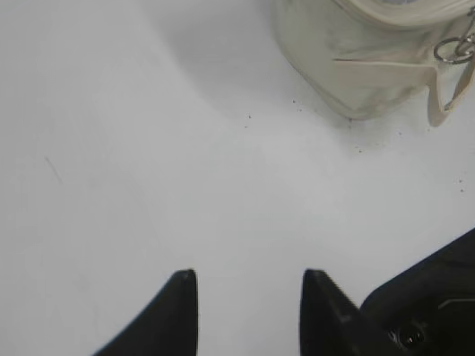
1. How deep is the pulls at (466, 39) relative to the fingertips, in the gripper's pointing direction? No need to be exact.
25 centimetres in the pointing direction.
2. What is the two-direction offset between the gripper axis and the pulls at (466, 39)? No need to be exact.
The gripper should go 17 centimetres to the right and 6 centimetres up.
